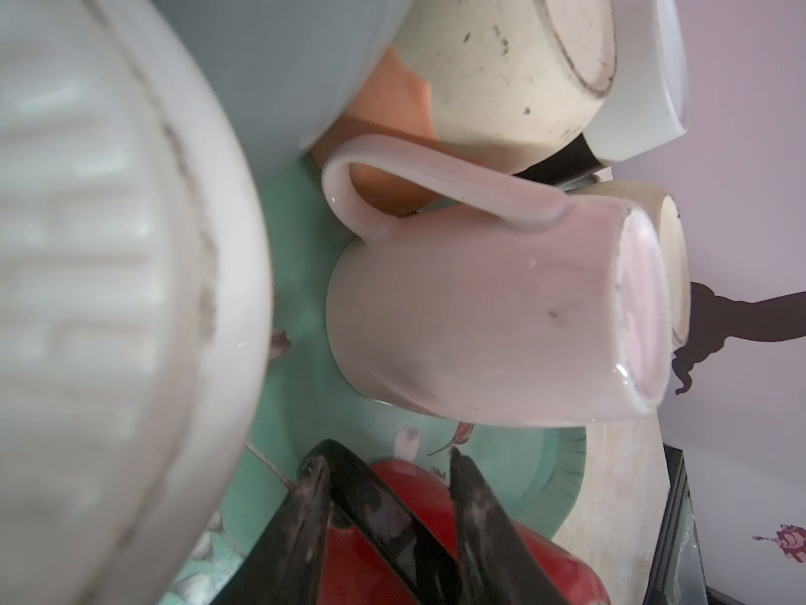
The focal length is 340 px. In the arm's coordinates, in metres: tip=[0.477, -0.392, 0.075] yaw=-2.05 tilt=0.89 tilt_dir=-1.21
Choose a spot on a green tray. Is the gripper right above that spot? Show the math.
Green tray: pixel (312, 408)
Where the gripper would land: (300, 441)
Offset right in the picture ≈ 0.005 m
Offset up in the picture ≈ 0.012 m
Picture right, in the arm's axes = (cos(yaw), sin(yaw)) = (cos(-2.05), sin(-2.05)) = (-0.461, -0.887)
Picture up, in the arm's axes = (-sin(yaw), cos(yaw)) = (0.887, -0.461)
Move = offset right × picture right + offset up × picture up = 0.005 × (-0.461, -0.887) + 0.012 × (0.887, -0.461) = (0.008, -0.010) m
Goal = tip + move = (0.477, -0.392) + (0.008, -0.010) = (0.485, -0.402) m
Distance to move = √(0.008² + (-0.010)²) = 0.013 m
Lined up (within 0.02 m)? 0.013 < 0.02, so yes
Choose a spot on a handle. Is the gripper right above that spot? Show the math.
Handle: pixel (523, 202)
Where the gripper would land: (300, 441)
Offset right in the picture ≈ 0.023 m
Offset up in the picture ≈ 0.073 m
Picture right, in the arm's axes = (cos(yaw), sin(yaw)) = (cos(-2.05), sin(-2.05)) = (-0.461, -0.887)
Picture up, in the arm's axes = (-sin(yaw), cos(yaw)) = (0.887, -0.461)
Move = offset right × picture right + offset up × picture up = 0.023 × (-0.461, -0.887) + 0.073 × (0.887, -0.461) = (0.054, -0.054) m
Goal = tip + move = (0.477, -0.392) + (0.054, -0.054) = (0.531, -0.446) m
Distance to move = √(0.054² + (-0.054)²) = 0.076 m
Lined up (within 0.02 m)? 0.076 ≥ 0.02, so no
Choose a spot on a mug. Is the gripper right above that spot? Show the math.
Mug: pixel (499, 301)
Where the gripper would land: (300, 441)
Offset right in the picture ≈ 0.023 m
Offset up in the picture ≈ 0.048 m
Picture right, in the arm's axes = (cos(yaw), sin(yaw)) = (cos(-2.05), sin(-2.05)) = (-0.461, -0.887)
Picture up, in the arm's axes = (-sin(yaw), cos(yaw)) = (0.887, -0.461)
Move = offset right × picture right + offset up × picture up = 0.023 × (-0.461, -0.887) + 0.048 × (0.887, -0.461) = (0.032, -0.043) m
Goal = tip + move = (0.477, -0.392) + (0.032, -0.043) = (0.509, -0.435) m
Distance to move = √(0.032² + (-0.043)²) = 0.054 m
Lined up (within 0.02 m)? 0.054 ≥ 0.02, so no
